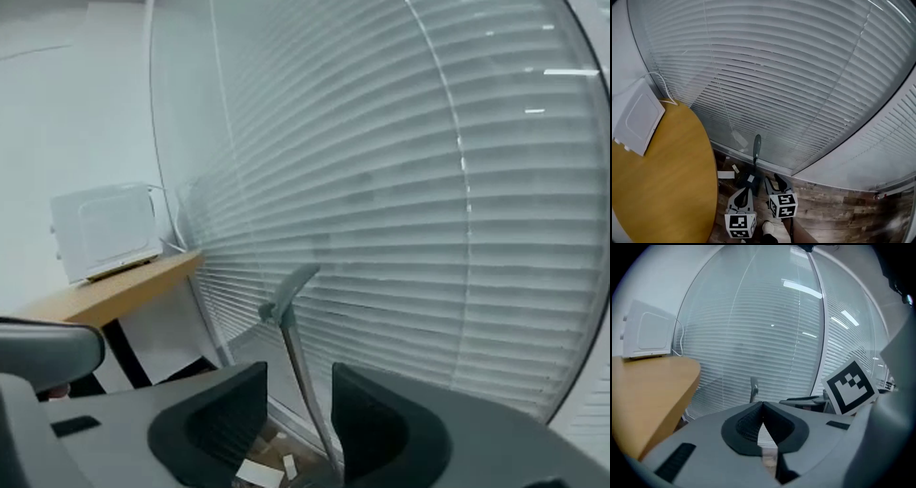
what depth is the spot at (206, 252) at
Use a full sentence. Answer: The spot at (206, 252) sits 553 mm from the camera.
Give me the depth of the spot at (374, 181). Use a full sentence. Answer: The spot at (374, 181) lies at roughly 209 mm from the camera.
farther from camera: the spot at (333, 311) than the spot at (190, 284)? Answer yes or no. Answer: No.
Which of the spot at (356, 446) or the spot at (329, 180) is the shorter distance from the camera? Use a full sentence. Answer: Between the spot at (356, 446) and the spot at (329, 180), the one that comes first in depth is the spot at (356, 446).
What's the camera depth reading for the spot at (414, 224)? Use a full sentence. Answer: The camera's distance to the spot at (414, 224) comes out to 191 mm.
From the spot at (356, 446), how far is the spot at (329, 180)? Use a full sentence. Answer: distance from the spot at (356, 446) to the spot at (329, 180) is roughly 249 mm
